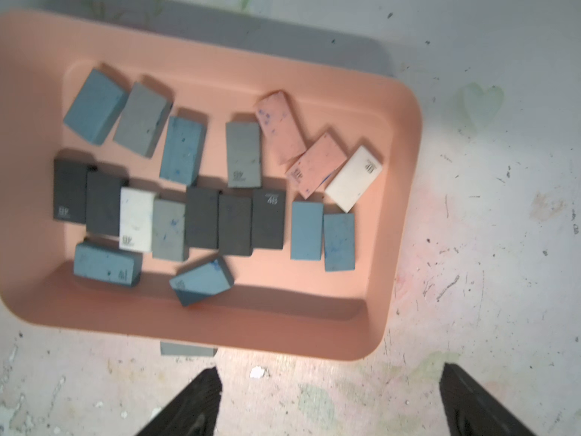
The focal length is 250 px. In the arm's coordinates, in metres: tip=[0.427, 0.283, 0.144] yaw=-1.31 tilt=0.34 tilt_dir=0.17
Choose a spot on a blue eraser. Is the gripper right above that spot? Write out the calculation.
Blue eraser: pixel (100, 102)
Where the gripper would land: (319, 274)
Gap right in the image ≈ -0.162 m
Gap up in the image ≈ 0.127 m
Image right, in the arm's axes = (cos(yaw), sin(yaw)) = (cos(-1.31), sin(-1.31)) = (0.258, -0.966)
Image up, in the arm's axes = (-sin(yaw), cos(yaw)) = (0.966, 0.258)
Move = gap right · image right + gap up · image up = -0.162 · (0.258, -0.966) + 0.127 · (0.966, 0.258) = (0.081, 0.189) m
New position = tip + move = (0.427, 0.283) + (0.081, 0.189) = (0.508, 0.472) m
Distance to move = √(0.081² + 0.189²) = 0.206 m
Lined up (within 0.02 m)? 0.206 ≥ 0.02, so no
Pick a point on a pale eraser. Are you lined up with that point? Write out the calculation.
Pale eraser: pixel (359, 172)
Where the gripper would land: (319, 274)
Gap right in the image ≈ 0.032 m
Gap up in the image ≈ 0.081 m
Image right, in the arm's axes = (cos(yaw), sin(yaw)) = (cos(-1.31), sin(-1.31)) = (0.258, -0.966)
Image up, in the arm's axes = (-sin(yaw), cos(yaw)) = (0.966, 0.258)
Move = gap right · image right + gap up · image up = 0.032 · (0.258, -0.966) + 0.081 · (0.966, 0.258) = (0.087, -0.010) m
New position = tip + move = (0.427, 0.283) + (0.087, -0.010) = (0.514, 0.273) m
Distance to move = √(0.087² + (-0.010)²) = 0.088 m
Lined up (within 0.02 m)? 0.088 ≥ 0.02, so no
